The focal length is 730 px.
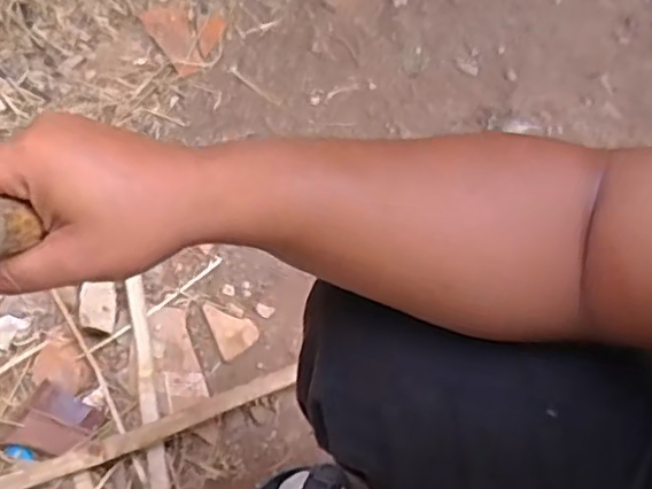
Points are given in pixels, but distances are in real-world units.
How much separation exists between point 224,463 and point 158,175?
0.55 meters

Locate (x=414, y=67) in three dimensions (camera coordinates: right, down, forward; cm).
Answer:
(13.8, -27.5, 112.7)

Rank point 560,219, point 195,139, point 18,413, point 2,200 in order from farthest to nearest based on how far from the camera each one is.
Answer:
point 195,139 → point 18,413 → point 560,219 → point 2,200

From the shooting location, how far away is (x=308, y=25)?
3.769ft

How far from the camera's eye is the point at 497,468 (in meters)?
0.41

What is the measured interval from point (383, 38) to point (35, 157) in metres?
0.89

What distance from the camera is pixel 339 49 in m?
1.13

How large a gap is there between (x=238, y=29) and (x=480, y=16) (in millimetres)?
392

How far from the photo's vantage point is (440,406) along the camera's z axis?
0.41 m

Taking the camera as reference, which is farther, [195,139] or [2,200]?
[195,139]

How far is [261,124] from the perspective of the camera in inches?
41.19

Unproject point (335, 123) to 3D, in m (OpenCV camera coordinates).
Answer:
(0.014, -0.179, 1.073)

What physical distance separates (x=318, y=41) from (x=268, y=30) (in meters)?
0.09

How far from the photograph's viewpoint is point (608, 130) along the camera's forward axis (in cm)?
104.4

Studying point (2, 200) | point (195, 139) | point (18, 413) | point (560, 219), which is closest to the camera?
point (2, 200)

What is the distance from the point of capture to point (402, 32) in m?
1.15

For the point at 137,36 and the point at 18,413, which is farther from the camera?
the point at 137,36

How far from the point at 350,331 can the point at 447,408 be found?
0.226 ft

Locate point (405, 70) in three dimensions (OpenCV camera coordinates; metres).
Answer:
(0.124, -0.269, 1.125)

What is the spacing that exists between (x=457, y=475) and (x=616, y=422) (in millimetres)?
92

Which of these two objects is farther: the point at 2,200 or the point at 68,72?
the point at 68,72

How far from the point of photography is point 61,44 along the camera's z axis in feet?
3.61

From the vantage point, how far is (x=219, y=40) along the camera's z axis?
3.794 feet
